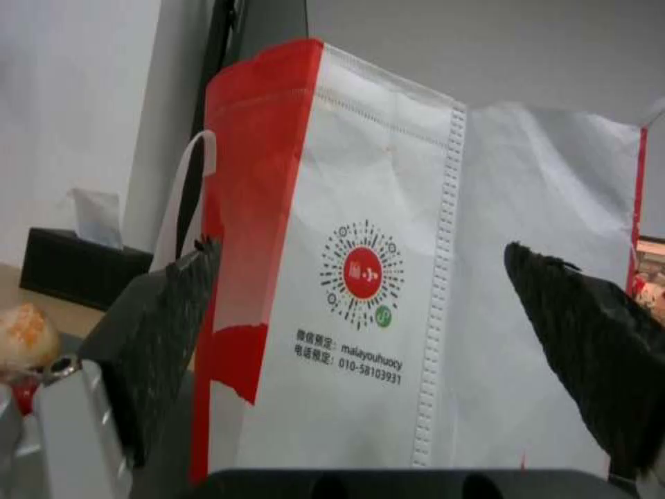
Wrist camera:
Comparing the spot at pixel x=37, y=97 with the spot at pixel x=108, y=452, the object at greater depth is the spot at pixel x=37, y=97.
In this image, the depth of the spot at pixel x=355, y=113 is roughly 202 mm.
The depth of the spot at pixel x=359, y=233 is 195 mm.
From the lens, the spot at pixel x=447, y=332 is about 192 mm away.
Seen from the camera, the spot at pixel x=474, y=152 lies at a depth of 202 mm.
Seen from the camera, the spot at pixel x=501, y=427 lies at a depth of 187 mm.
